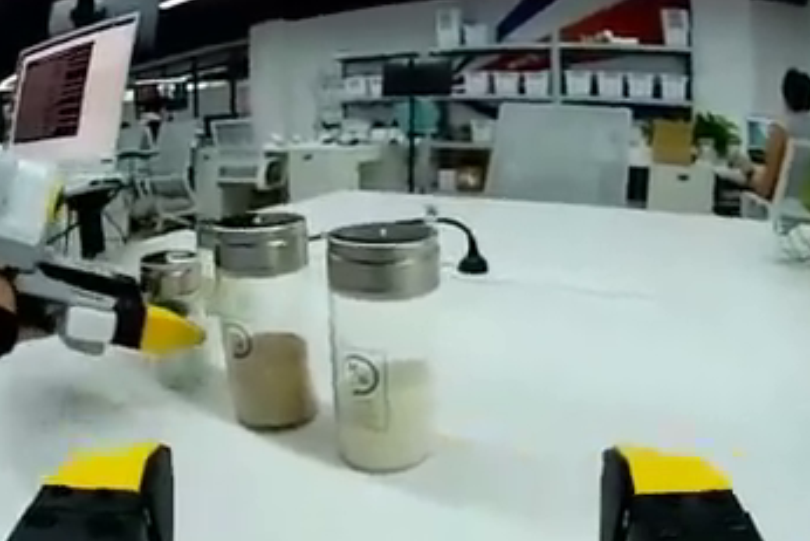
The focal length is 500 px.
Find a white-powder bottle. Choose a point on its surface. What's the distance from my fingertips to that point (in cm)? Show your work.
Where the fingertips would meet: pixel (431, 431), depth ≈ 12.8 cm
White-powder bottle: pixel (385, 350), depth ≈ 22.3 cm
Ahead = object depth - fingertip depth = 22.3 - 12.8 = 9.5 cm
Right of the fingertips ≈ -1.4 cm
Down from the fingertips ≈ 0.0 cm
Straight-line distance = √(ahead² + right² + down²) = √(9.5² + (-1.4)² + 0.0²) = 9.6 cm
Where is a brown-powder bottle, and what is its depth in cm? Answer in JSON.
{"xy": [263, 326], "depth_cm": 25.9}
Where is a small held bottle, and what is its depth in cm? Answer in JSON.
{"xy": [181, 284], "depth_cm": 30.8}
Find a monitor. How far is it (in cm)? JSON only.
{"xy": [76, 80], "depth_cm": 64.3}
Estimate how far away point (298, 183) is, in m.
3.66
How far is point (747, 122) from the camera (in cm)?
252.0
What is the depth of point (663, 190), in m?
2.55
